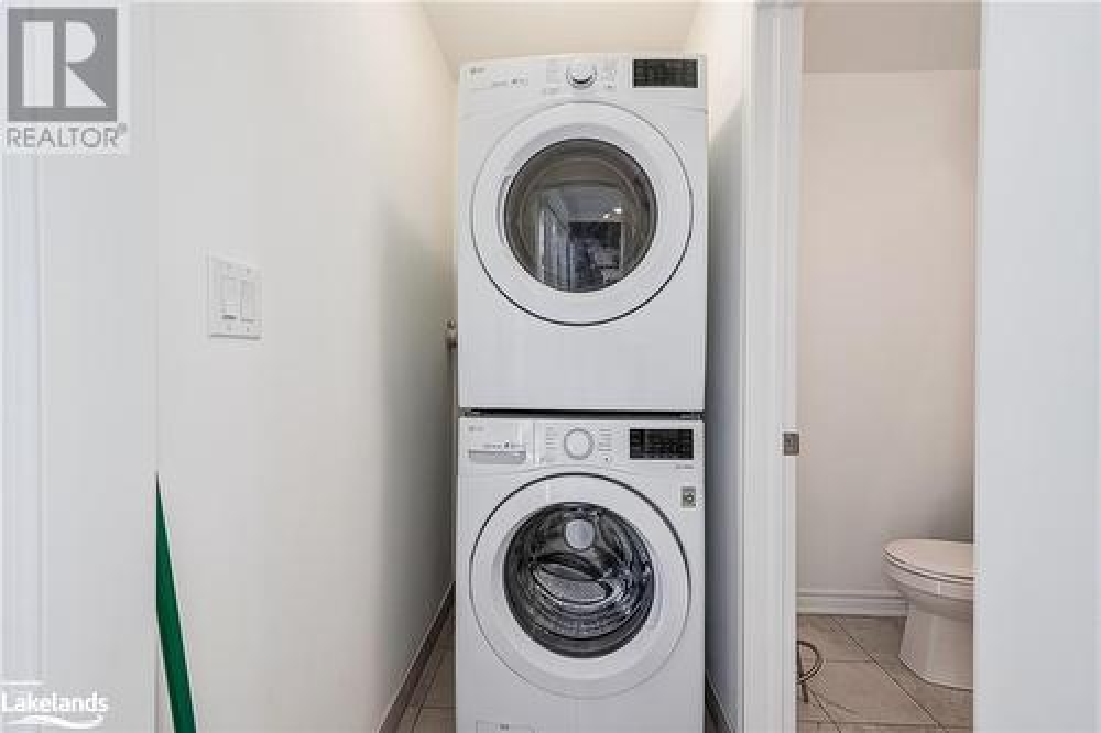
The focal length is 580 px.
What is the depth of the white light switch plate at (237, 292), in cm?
93.7
